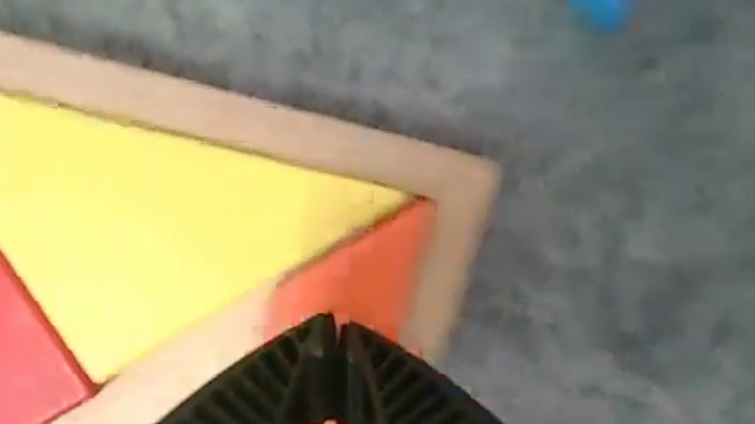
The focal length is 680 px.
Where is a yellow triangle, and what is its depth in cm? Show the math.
Position in the image: (135, 231)
Endpoints: (88, 371), (147, 131)
Apparent size = √((147 − 88)² + (371 − 131)²) = 247 px
Real size ≈ 4.7 cm
Depth = focal length × real size / apparent size = 680 × 4.7 / 247 = 12.9 cm
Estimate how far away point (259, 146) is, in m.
0.13
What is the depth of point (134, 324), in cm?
12.9
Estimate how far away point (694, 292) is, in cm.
13.9
